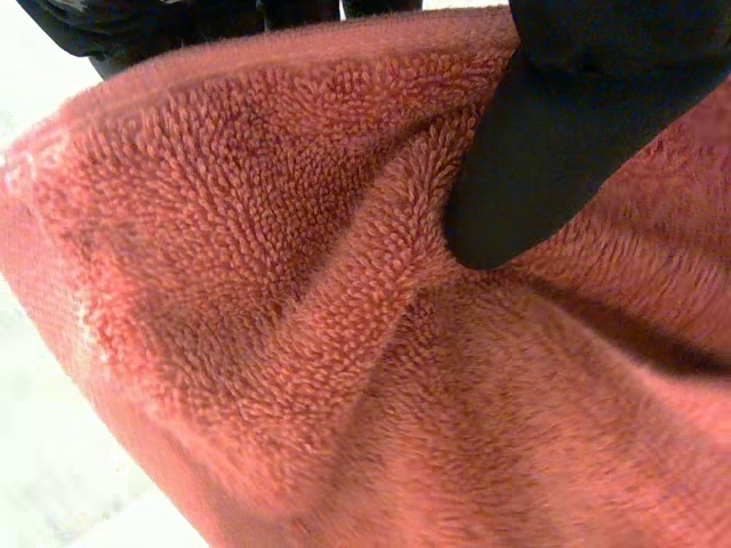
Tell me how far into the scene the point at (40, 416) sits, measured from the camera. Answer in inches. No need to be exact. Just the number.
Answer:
19
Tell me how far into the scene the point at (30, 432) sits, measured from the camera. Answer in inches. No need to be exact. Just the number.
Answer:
19
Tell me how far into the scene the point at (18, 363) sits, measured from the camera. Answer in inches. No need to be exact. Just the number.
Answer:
19
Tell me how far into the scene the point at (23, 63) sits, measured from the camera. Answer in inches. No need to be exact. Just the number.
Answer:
19
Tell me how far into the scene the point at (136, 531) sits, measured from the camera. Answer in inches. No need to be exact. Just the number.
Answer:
20
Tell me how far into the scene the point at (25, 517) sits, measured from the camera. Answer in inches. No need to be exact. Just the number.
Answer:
19
